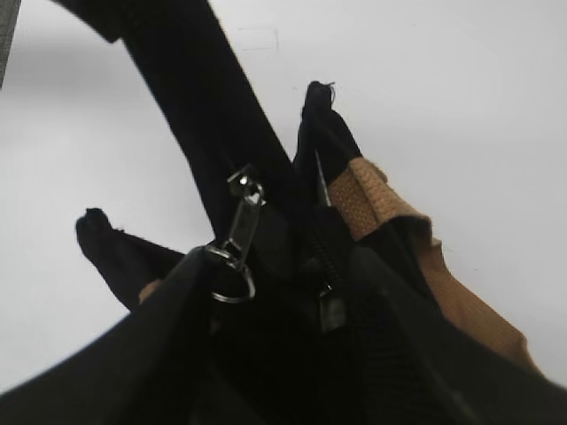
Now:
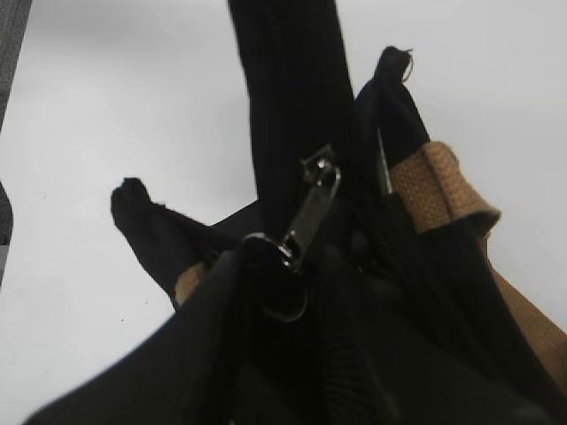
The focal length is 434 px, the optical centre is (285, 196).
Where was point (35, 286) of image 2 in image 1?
[18, 329]
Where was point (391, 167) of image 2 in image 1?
[328, 185]
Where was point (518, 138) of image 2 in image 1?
[471, 155]
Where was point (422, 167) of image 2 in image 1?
[351, 182]
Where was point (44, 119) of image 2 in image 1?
[23, 168]
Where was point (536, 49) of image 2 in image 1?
[481, 73]
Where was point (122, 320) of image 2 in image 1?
hidden
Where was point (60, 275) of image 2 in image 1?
[42, 317]
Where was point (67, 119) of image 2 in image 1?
[45, 166]
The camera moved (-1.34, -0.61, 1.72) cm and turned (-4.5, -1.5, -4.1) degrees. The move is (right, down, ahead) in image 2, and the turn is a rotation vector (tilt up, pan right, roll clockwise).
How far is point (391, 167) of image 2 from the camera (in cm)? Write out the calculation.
In image 1: (328, 185)
Lens distortion: small
Corrected for the turn = (328, 185) rotated by (4.5, 1.5, 4.1) degrees = (342, 154)
Disparity in x = 342 - 391 = -49 px
Pixels from centre = 342 - 285 = 57 px
Depth = (focal length * move right - pixels from centre * move ahead) / disparity = (434 * (-1.34) - 57 * 1.72) / (-49) = (-581.56 - 98.04) / (-49) = -679.6 / (-49) = 13.9 cm
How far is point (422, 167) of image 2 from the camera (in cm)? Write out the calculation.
In image 1: (351, 182)
Lens distortion: small
Corrected for the turn = (351, 182) rotated by (4.5, 1.5, 4.1) degrees = (365, 153)
Disparity in x = 365 - 422 = -57 px
Pixels from centre = 365 - 285 = 80 px
Depth = (focal length * move right - pixels from centre * move ahead) / disparity = (434 * (-1.34) - 80 * 1.72) / (-57) = (-581.56 - 137.6) / (-57) = -719.16 / (-57) = 12.6 cm
